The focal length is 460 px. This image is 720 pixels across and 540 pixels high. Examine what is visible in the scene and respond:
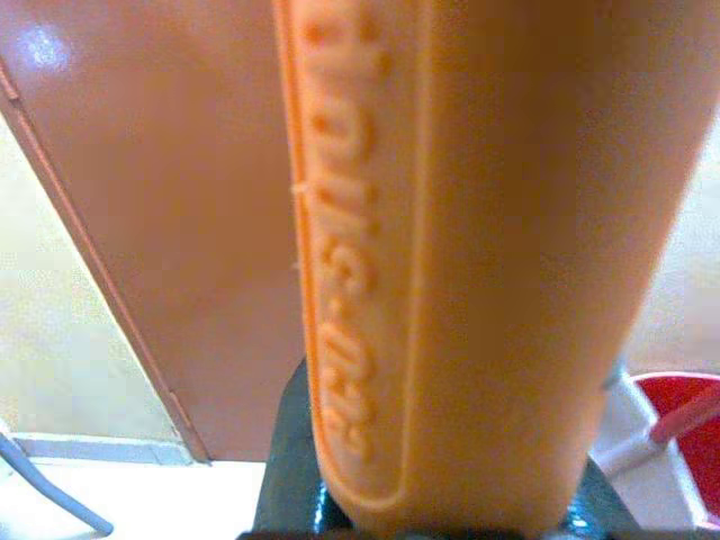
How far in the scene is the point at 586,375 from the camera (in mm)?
55

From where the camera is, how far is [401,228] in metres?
0.050

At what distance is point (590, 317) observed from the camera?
0.051m

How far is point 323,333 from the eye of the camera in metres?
0.063

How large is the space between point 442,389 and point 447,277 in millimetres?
15

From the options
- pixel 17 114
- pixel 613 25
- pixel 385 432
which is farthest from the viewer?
pixel 17 114

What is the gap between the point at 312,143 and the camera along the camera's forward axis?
5.3 centimetres

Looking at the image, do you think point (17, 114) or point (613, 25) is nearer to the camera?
point (613, 25)

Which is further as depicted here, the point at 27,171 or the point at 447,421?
the point at 27,171

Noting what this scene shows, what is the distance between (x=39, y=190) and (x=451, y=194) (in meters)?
0.976

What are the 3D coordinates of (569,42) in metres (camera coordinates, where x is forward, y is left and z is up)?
(0.039, -0.018, 0.019)

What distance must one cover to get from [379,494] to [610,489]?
0.034 metres

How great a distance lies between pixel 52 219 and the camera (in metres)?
0.835

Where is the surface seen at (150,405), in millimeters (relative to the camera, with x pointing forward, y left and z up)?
(1055, 497, -317)

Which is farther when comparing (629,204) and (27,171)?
(27,171)

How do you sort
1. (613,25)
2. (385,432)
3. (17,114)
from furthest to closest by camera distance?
(17,114), (385,432), (613,25)

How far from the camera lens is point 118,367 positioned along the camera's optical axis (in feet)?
3.277

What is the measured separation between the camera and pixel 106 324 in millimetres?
935

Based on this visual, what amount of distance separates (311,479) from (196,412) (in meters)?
1.080

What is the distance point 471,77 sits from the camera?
4.1 cm

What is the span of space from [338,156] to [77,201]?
92.0 cm

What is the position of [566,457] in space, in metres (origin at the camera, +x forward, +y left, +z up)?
(0.060, -0.027, -0.025)
